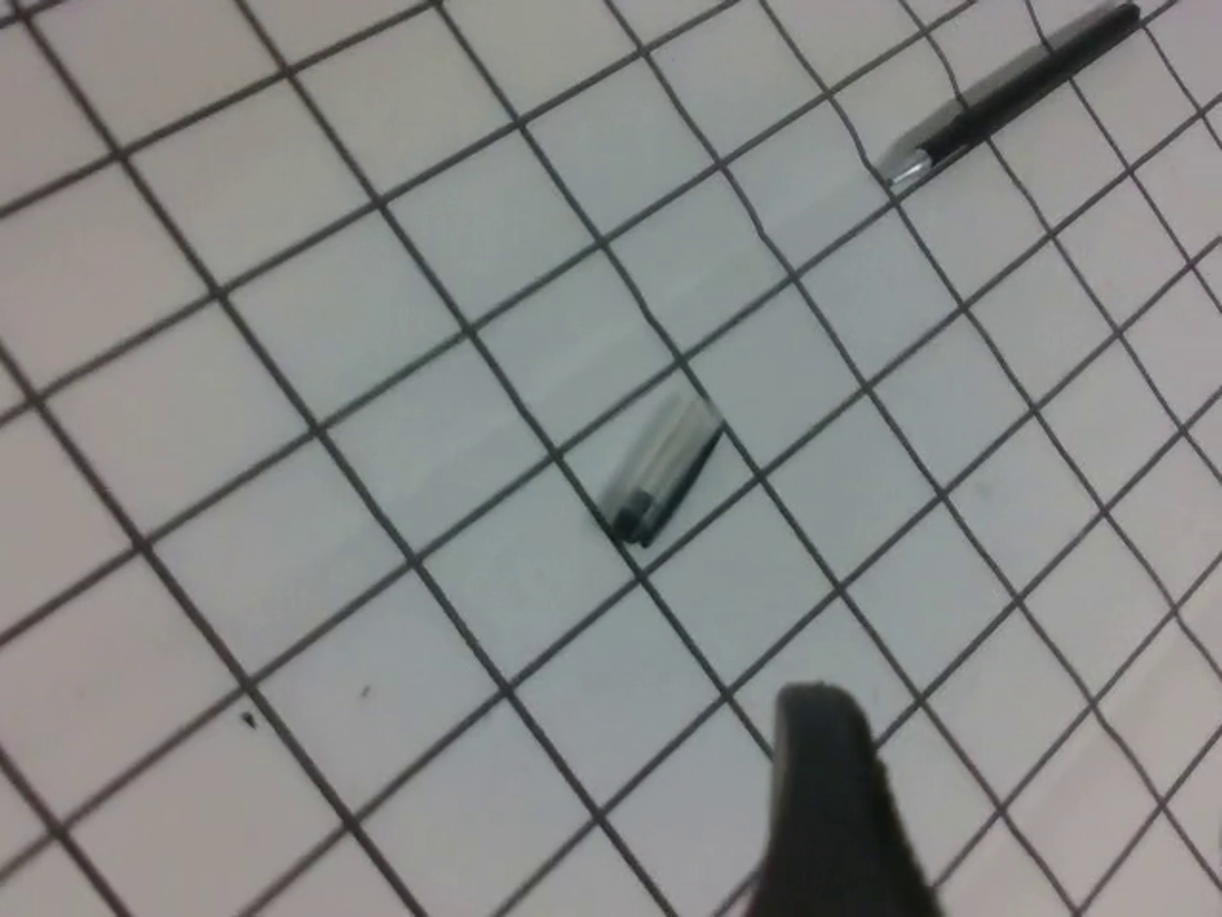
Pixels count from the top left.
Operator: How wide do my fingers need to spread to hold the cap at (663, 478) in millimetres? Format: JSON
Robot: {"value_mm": 23}
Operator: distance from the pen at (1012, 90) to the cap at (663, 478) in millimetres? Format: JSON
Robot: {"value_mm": 219}
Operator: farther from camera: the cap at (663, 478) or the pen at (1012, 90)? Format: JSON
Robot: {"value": "pen"}
